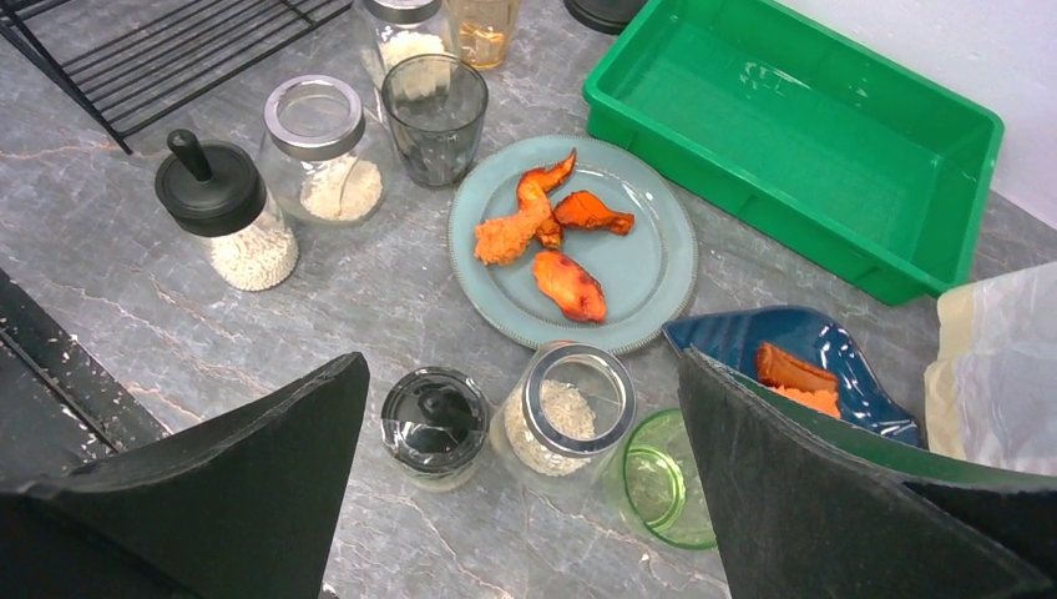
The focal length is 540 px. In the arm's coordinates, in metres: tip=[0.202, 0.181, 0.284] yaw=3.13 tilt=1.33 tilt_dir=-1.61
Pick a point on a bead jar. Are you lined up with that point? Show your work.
Bead jar: pixel (562, 418)
Spot straight below the gripper: (479, 483)
Gap right in the picture ~ 0.045 m
Gap up in the picture ~ 0.026 m
Picture right, in the arm's axes = (cos(yaw), sin(yaw)) = (cos(3.13), sin(3.13)) = (-1.000, 0.012)
Picture up, in the arm's axes = (-sin(yaw), cos(yaw)) = (-0.012, -1.000)
Move = gap right * picture right + gap up * picture up = 0.045 * (-1.000, 0.012) + 0.026 * (-0.012, -1.000) = (-0.045, -0.025) m
Target = tip + move = (0.202, 0.181) + (-0.045, -0.025) = (0.157, 0.156) m
Distance to move = sqrt((-0.045)**2 + (-0.025)**2) = 0.051 m
Lined up (within 0.02 m)? 0.051 >= 0.02, so no
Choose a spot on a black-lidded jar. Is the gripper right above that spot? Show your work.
Black-lidded jar: pixel (434, 408)
Spot straight below the gripper: (479, 483)
Gap right in the picture ~ -0.030 m
Gap up in the picture ~ 0.027 m
Picture right, in the arm's axes = (cos(yaw), sin(yaw)) = (cos(3.13), sin(3.13)) = (-1.000, 0.012)
Picture up, in the arm's axes = (-sin(yaw), cos(yaw)) = (-0.012, -1.000)
Move = gap right * picture right + gap up * picture up = -0.030 * (-1.000, 0.012) + 0.027 * (-0.012, -1.000) = (0.030, -0.027) m
Target = tip + move = (0.202, 0.181) + (0.030, -0.027) = (0.232, 0.154) m
Distance to move = sqrt(0.030**2 + (-0.027)**2) = 0.040 m
Lined up (within 0.02 m)? 0.040 >= 0.02, so no
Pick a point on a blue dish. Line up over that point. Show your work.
Blue dish: pixel (728, 336)
Spot straight below the gripper: (479, 483)
Gap right in the picture ~ 0.202 m
Gap up in the picture ~ 0.116 m
Picture right, in the arm's axes = (cos(yaw), sin(yaw)) = (cos(3.13), sin(3.13)) = (-1.000, 0.012)
Picture up, in the arm's axes = (-sin(yaw), cos(yaw)) = (-0.012, -1.000)
Move = gap right * picture right + gap up * picture up = 0.202 * (-1.000, 0.012) + 0.116 * (-0.012, -1.000) = (-0.203, -0.114) m
Target = tip + move = (0.202, 0.181) + (-0.203, -0.114) = (-0.001, 0.067) m
Distance to move = sqrt((-0.203)**2 + (-0.114)**2) = 0.233 m
Lined up before moving (within 0.02 m)? 0.233 >= 0.02, so no
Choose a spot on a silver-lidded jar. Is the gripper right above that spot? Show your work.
Silver-lidded jar: pixel (405, 28)
Spot straight below the gripper: (479, 483)
Gap right in the picture ~ -0.079 m
Gap up in the picture ~ 0.356 m
Picture right, in the arm's axes = (cos(yaw), sin(yaw)) = (cos(3.13), sin(3.13)) = (-1.000, 0.012)
Picture up, in the arm's axes = (-sin(yaw), cos(yaw)) = (-0.012, -1.000)
Move = gap right * picture right + gap up * picture up = -0.079 * (-1.000, 0.012) + 0.356 * (-0.012, -1.000) = (0.075, -0.357) m
Target = tip + move = (0.202, 0.181) + (0.075, -0.357) = (0.277, -0.176) m
Distance to move = sqrt(0.075**2 + (-0.357)**2) = 0.365 m
Lined up (within 0.02 m)? 0.365 >= 0.02, so no
